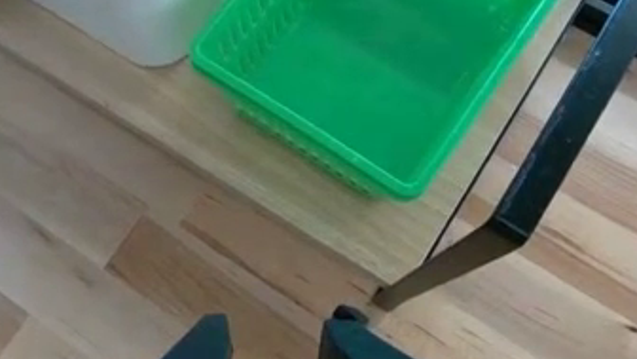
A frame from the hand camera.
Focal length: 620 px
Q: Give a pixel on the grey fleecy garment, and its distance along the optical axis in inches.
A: This photo doesn't show any grey fleecy garment.
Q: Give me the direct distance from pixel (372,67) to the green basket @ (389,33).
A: That's roughly 0.8 in.
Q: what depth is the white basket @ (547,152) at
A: The camera can't see the white basket from here.
